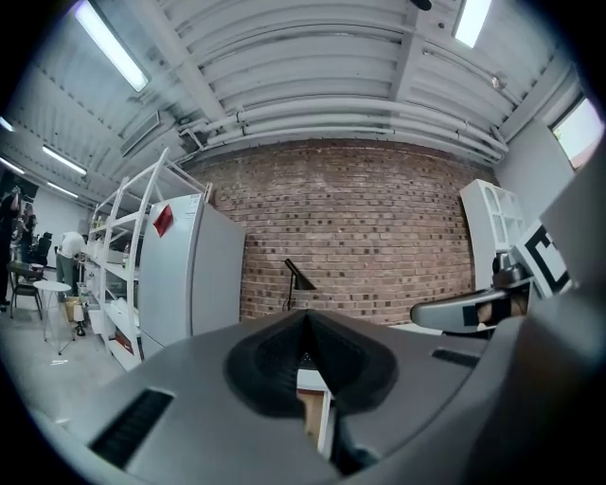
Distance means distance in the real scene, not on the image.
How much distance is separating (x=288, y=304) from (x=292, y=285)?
14.7 cm

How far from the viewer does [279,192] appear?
1.248m

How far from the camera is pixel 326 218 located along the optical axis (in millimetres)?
1146

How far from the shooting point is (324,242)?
43.50 inches

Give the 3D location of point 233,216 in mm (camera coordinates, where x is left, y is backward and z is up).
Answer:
(675, -1257, 232)

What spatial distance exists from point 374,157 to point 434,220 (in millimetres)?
824

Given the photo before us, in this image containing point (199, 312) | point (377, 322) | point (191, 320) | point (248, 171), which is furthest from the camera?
point (248, 171)

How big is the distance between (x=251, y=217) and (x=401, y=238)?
1302mm

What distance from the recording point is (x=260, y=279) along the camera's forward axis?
3.603 ft

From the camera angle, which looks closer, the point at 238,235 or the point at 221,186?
the point at 238,235

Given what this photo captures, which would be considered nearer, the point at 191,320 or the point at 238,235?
the point at 191,320

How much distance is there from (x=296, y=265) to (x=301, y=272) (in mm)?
63

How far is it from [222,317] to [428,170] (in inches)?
88.34

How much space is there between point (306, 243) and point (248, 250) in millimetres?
495

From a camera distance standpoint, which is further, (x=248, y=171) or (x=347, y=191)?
(x=248, y=171)

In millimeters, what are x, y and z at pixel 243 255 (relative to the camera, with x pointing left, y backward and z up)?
(521, -1161, -123)

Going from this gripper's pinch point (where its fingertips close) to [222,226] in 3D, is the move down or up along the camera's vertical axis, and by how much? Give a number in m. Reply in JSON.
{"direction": "up", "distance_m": 0.143}

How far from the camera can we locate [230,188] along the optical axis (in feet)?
4.378

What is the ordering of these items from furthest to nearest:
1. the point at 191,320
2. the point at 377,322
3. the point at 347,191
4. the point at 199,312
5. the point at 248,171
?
the point at 248,171 > the point at 347,191 > the point at 377,322 > the point at 199,312 > the point at 191,320

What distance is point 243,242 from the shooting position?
109.3cm

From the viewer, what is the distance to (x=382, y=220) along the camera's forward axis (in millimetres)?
1087

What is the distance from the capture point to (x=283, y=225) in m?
1.175

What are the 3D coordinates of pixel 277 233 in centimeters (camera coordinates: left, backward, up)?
(22.3, -116.6, 6.2)

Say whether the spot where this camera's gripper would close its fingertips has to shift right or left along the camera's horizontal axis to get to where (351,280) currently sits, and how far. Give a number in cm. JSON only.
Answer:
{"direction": "right", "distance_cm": 34.3}

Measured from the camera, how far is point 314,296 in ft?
3.363

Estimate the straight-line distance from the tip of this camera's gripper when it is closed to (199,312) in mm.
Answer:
812

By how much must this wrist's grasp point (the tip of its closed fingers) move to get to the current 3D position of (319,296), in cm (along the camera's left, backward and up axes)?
(-10.2, -91.3, -35.9)
